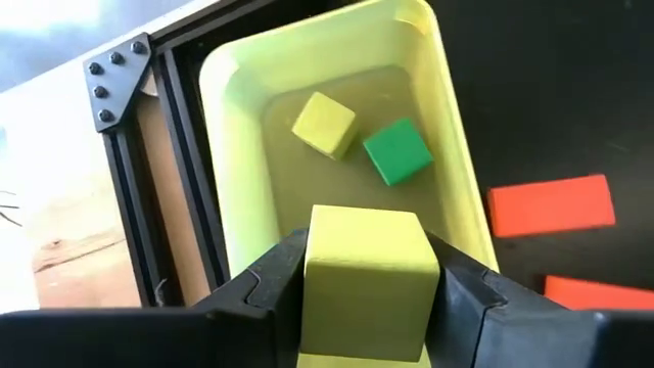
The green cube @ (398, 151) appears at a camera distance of 18.3 centimetres.
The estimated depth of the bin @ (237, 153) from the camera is 19.0 centimetres.
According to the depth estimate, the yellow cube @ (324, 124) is 19.7 centimetres from the camera.
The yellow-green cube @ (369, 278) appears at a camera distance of 7.3 centimetres.
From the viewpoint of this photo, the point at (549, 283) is 18.8 centimetres away.
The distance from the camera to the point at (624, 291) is 17.5 centimetres.
